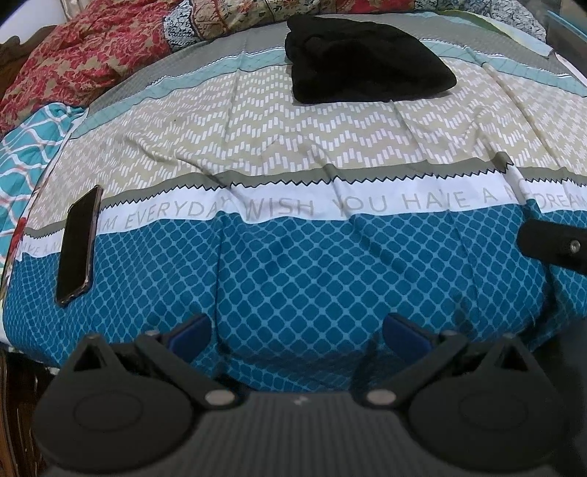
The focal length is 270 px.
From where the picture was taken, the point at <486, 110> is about 251 mm away.
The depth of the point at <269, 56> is 400 mm.
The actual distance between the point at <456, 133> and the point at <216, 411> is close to 327 mm.
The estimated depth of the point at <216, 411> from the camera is 53 mm.
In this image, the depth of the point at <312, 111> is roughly 305 mm.
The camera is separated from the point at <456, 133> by 252 mm.
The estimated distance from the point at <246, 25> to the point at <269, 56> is 230 mm.
